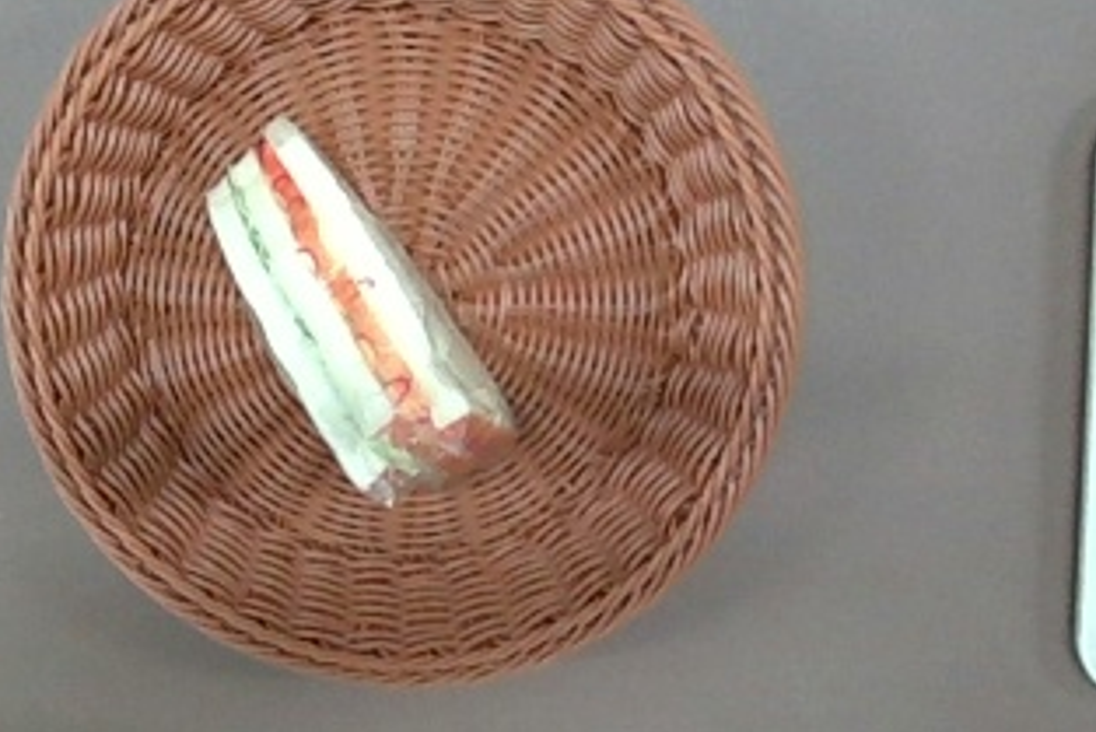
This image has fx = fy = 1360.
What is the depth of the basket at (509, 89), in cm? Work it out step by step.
Physical span ≈ 29.0 cm
Edges: (5, 285), (800, 285)
Span in pixels = 800 − 5 = 795 px
Distance from the camera = focal length × physical span ÷ span in pixels = 1360 × 29.0 ÷ 795 = 49.6 cm
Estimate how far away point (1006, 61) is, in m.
0.526
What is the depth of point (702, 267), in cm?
52.2
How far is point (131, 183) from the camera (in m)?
0.521
